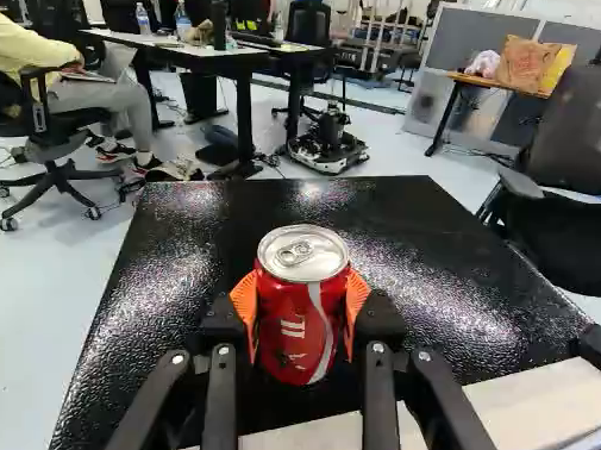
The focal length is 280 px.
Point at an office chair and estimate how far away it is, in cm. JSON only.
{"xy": [588, 131], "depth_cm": 106.1}
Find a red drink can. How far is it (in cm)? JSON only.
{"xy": [299, 320], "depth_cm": 17.1}
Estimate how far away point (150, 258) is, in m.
0.29
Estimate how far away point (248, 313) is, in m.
0.15
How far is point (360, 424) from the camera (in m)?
0.19
